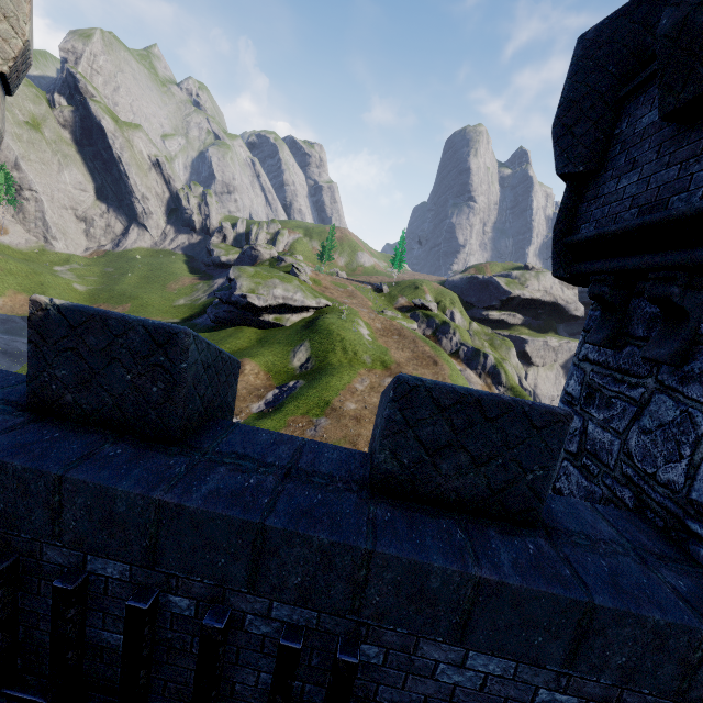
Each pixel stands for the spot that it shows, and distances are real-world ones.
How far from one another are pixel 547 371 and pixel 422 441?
77375 mm

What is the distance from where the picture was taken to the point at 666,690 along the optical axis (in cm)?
221

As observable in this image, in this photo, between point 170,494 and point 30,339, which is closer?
point 170,494

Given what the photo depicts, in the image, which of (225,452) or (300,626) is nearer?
(300,626)

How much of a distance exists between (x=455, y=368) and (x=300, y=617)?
132 ft

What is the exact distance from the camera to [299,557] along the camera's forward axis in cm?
227

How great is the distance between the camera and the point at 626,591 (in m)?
2.28

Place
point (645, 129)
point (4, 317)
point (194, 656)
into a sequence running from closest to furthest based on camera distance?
point (194, 656), point (645, 129), point (4, 317)

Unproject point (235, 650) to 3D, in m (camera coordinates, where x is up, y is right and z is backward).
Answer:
(-2.09, -0.81, -2.45)

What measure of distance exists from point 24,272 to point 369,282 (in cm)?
5786

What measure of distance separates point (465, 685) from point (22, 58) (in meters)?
9.63

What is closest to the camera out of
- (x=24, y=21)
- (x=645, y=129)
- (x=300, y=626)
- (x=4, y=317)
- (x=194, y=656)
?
(x=300, y=626)

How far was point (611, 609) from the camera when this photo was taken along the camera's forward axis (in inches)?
84.4

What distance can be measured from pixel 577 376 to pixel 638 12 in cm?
446

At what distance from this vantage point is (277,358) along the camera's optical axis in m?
37.7

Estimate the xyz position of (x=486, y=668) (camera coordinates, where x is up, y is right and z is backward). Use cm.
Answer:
(-207, 88, -230)

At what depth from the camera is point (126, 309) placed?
57219mm

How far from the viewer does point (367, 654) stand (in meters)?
2.36

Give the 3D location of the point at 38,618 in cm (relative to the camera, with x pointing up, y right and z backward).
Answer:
(-195, -227, -256)

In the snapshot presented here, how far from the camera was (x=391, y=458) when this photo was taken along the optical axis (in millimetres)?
2768

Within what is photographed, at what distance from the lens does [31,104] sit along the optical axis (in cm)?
7362

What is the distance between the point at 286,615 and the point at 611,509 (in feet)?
10.0

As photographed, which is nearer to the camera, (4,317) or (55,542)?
(55,542)
